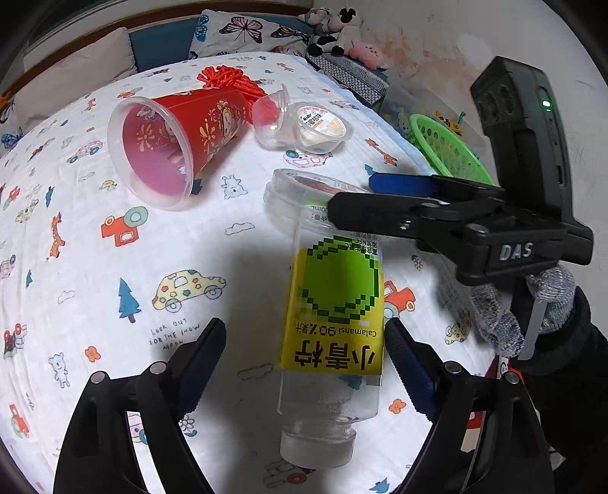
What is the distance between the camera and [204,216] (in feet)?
0.545

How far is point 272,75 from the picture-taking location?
31.6 centimetres

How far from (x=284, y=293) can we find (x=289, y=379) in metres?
0.067

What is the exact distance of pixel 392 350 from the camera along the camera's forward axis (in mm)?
103

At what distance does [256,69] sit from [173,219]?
354 mm

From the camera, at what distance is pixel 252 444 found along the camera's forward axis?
0.352 feet

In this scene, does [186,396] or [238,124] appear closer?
[186,396]

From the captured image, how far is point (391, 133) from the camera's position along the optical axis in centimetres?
29.7

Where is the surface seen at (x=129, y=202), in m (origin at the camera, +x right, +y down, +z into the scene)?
(-0.146, -0.047, 0.153)

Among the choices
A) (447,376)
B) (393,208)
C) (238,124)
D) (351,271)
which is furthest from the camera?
(238,124)

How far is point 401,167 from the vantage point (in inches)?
10.40

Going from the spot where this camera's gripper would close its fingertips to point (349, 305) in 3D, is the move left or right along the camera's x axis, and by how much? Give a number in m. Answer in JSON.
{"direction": "right", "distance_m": 0.023}

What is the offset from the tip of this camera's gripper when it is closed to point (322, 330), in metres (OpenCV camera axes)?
(0.010, 0.000, -0.023)

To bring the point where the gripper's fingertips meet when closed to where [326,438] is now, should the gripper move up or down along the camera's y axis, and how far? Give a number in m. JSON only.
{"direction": "down", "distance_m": 0.051}

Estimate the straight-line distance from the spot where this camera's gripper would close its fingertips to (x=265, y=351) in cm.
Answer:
3.3

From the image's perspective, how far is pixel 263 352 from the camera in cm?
13.6

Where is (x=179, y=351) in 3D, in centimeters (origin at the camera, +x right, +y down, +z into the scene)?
(-5.1, 3.8, 8.1)

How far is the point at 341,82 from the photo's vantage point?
0.889 metres

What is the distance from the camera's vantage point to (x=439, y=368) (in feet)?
0.231

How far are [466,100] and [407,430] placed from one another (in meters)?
1.157

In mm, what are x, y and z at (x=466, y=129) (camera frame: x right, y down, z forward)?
(709, -562, 711)

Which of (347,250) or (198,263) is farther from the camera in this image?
(198,263)

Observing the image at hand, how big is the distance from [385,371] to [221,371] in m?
0.112

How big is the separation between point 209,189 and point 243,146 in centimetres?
6.6

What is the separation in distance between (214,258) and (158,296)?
48 mm

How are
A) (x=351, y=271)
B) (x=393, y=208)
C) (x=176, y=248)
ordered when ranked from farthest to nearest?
(x=176, y=248)
(x=351, y=271)
(x=393, y=208)

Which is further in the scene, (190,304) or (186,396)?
(190,304)
